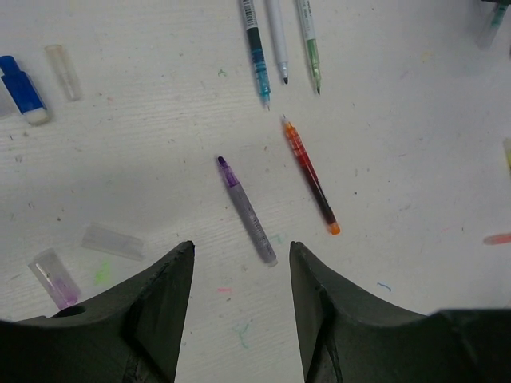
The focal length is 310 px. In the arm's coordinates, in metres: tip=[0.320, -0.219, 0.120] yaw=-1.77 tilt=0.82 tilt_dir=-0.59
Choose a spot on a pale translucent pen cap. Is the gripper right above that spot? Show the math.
Pale translucent pen cap: at (59, 59)
Where the gripper would land: (197, 211)
Offset right in the picture ≈ -0.089 m
Offset up in the picture ≈ 0.107 m
Picture right, in the arm's axes = (cos(yaw), sin(yaw)) = (cos(-1.77), sin(-1.77)) = (-0.198, -0.980)
Picture up, in the arm's axes = (-sin(yaw), cos(yaw)) = (0.980, -0.198)
Move = offset right × picture right + offset up × picture up = -0.089 × (-0.198, -0.980) + 0.107 × (0.980, -0.198) = (0.122, 0.066) m
New position = tip + move = (0.320, -0.219) + (0.122, 0.066) = (0.442, -0.153) m
Length of the move = √(0.122² + 0.066²) = 0.139 m
Lined up (within 0.02 m)? 0.139 ≥ 0.02, so no
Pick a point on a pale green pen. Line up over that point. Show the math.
Pale green pen: at (314, 56)
Where the gripper would land: (197, 211)
Offset right in the picture ≈ 0.101 m
Offset up in the picture ≈ 0.131 m
Picture right, in the arm's axes = (cos(yaw), sin(yaw)) = (cos(-1.77), sin(-1.77)) = (-0.198, -0.980)
Picture up, in the arm's axes = (-sin(yaw), cos(yaw)) = (0.980, -0.198)
Move = offset right × picture right + offset up × picture up = 0.101 × (-0.198, -0.980) + 0.131 × (0.980, -0.198) = (0.108, -0.125) m
New position = tip + move = (0.320, -0.219) + (0.108, -0.125) = (0.428, -0.344) m
Length of the move = √(0.108² + (-0.125)²) = 0.165 m
Lined up already (within 0.02 m)? 0.165 ≥ 0.02, so no
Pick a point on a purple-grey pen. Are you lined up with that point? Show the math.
Purple-grey pen: at (236, 193)
Where the gripper would land: (197, 211)
Offset right in the picture ≈ 0.032 m
Offset up in the picture ≈ 0.014 m
Picture right, in the arm's axes = (cos(yaw), sin(yaw)) = (cos(-1.77), sin(-1.77)) = (-0.198, -0.980)
Picture up, in the arm's axes = (-sin(yaw), cos(yaw)) = (0.980, -0.198)
Move = offset right × picture right + offset up × picture up = 0.032 × (-0.198, -0.980) + 0.014 × (0.980, -0.198) = (0.007, -0.034) m
New position = tip + move = (0.320, -0.219) + (0.007, -0.034) = (0.327, -0.253) m
Length of the move = √(0.007² + (-0.034)²) = 0.035 m
Lined up (within 0.02 m)? 0.035 ≥ 0.02, so no
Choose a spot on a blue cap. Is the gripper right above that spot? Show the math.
Blue cap: at (18, 84)
Where the gripper would land: (197, 211)
Offset right in the picture ≈ -0.109 m
Offset up in the picture ≈ 0.086 m
Picture right, in the arm's axes = (cos(yaw), sin(yaw)) = (cos(-1.77), sin(-1.77)) = (-0.198, -0.980)
Picture up, in the arm's axes = (-sin(yaw), cos(yaw)) = (0.980, -0.198)
Move = offset right × picture right + offset up × picture up = -0.109 × (-0.198, -0.980) + 0.086 × (0.980, -0.198) = (0.106, 0.090) m
New position = tip + move = (0.320, -0.219) + (0.106, 0.090) = (0.426, -0.129) m
Length of the move = √(0.106² + 0.090²) = 0.139 m
Lined up (within 0.02 m)? 0.139 ≥ 0.02, so no
